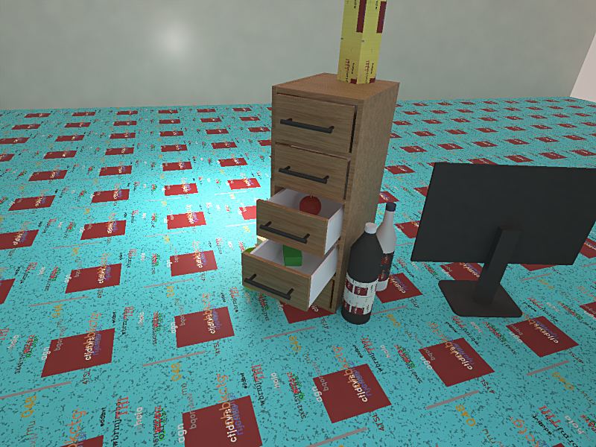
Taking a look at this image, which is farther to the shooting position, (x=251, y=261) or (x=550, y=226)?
(x=550, y=226)

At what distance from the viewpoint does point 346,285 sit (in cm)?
104.4

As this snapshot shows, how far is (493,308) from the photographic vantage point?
3.756 ft

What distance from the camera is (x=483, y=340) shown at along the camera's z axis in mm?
1042

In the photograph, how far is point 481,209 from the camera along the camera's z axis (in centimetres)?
102.3

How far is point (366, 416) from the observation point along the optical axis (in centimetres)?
82.7

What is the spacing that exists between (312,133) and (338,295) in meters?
0.483

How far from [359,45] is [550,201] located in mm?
676

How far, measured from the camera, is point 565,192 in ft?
3.294

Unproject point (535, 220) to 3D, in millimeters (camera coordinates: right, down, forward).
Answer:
(677, -7, 1047)

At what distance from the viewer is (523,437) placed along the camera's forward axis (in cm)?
80.4

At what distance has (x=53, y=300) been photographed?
1092mm

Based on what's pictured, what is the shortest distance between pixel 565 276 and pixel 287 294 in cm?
109.1

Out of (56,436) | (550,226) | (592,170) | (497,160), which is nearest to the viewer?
(56,436)

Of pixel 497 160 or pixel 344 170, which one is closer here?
pixel 344 170

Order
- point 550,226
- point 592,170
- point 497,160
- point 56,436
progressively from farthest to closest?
1. point 497,160
2. point 550,226
3. point 592,170
4. point 56,436

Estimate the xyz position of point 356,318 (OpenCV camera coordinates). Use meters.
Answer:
(0.169, 0.274, 1.059)

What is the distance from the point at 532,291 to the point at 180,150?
6.361 ft

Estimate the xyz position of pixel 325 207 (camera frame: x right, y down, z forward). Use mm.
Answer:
(84, -50, 1137)

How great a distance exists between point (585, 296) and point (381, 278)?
27.65 inches

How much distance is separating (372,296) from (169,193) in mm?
1140

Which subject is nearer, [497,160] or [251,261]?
[251,261]

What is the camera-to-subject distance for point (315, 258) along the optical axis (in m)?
1.111
